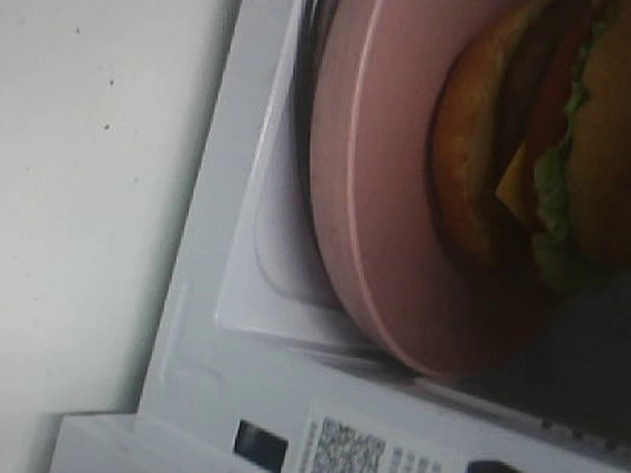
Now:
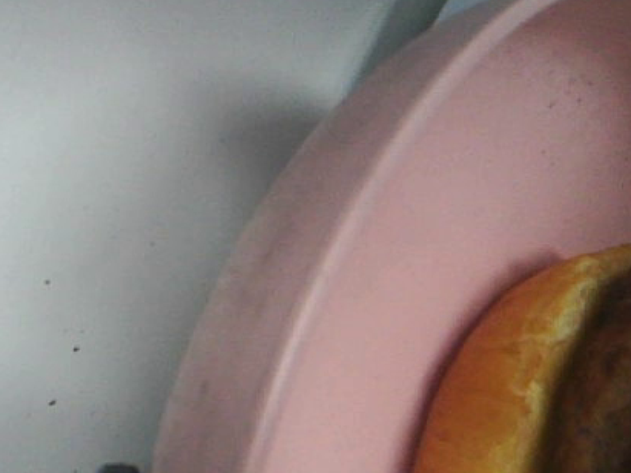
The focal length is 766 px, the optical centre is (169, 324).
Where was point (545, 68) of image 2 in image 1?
out of view
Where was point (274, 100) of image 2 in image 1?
out of view
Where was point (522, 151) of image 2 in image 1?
out of view
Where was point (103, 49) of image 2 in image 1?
out of view
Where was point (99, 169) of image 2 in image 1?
out of view
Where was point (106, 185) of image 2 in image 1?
out of view
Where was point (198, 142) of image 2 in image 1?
out of view
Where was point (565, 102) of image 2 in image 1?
out of view
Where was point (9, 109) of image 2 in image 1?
out of view
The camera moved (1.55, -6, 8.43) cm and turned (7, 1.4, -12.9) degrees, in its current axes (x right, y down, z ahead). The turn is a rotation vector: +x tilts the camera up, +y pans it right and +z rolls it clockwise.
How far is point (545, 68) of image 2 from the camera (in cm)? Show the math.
Same point in image 1: out of view, so can't triangulate
Depth ~ 14.5 cm
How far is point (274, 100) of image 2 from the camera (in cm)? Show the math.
Same point in image 1: out of view, so can't triangulate
Depth ~ 22.2 cm
